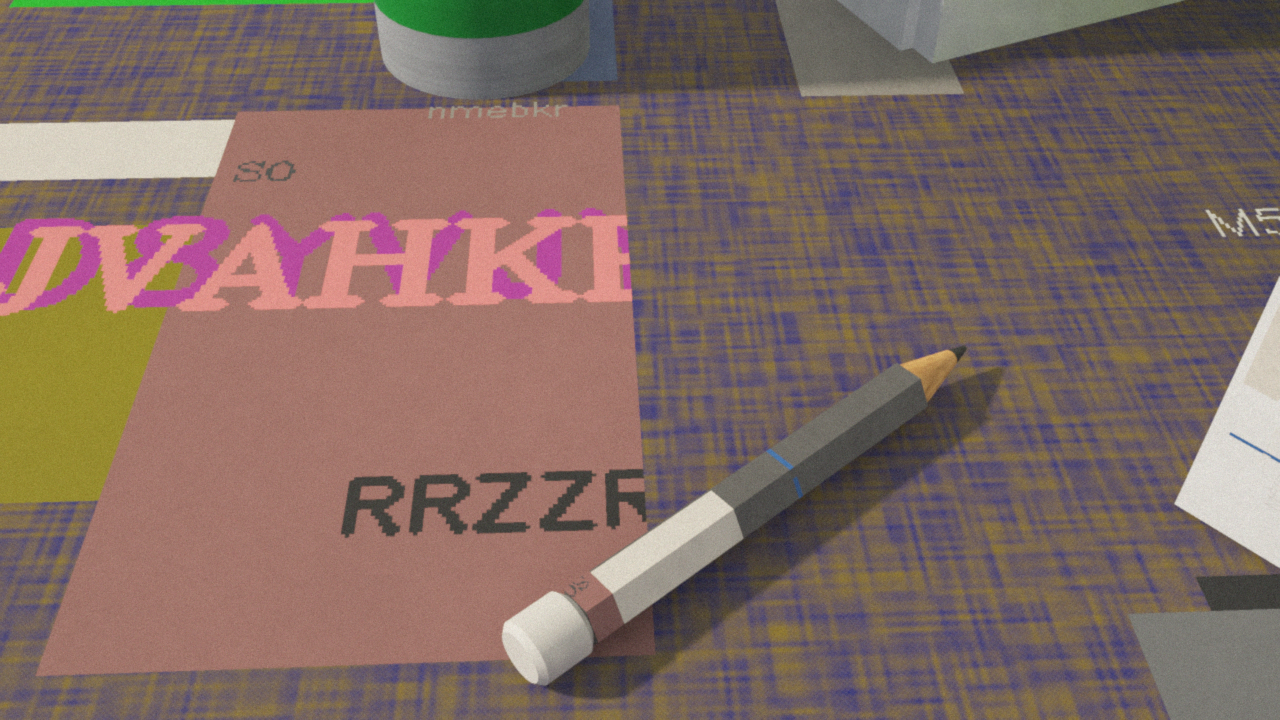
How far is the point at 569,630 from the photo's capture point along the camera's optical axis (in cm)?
16.2

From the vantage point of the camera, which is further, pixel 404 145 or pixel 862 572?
pixel 404 145

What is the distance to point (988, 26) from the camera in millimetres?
291

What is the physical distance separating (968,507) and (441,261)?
106 mm

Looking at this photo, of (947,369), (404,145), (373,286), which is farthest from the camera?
(404,145)

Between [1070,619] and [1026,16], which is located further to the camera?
[1026,16]

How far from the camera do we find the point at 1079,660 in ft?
0.558

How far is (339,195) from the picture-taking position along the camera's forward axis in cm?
24.9

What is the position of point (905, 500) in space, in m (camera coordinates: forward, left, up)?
(0.191, -0.041, -0.022)

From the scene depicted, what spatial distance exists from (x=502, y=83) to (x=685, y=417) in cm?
10.7

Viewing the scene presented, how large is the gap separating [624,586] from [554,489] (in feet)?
0.095

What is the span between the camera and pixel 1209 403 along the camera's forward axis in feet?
0.681

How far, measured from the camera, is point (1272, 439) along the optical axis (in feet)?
0.564

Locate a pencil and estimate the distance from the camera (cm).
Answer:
(716, 521), 17.6 cm

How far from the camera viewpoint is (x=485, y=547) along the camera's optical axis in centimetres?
18.4

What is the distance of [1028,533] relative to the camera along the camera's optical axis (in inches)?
7.34

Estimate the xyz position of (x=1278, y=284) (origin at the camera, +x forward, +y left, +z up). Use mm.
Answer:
(160, -83, 10)
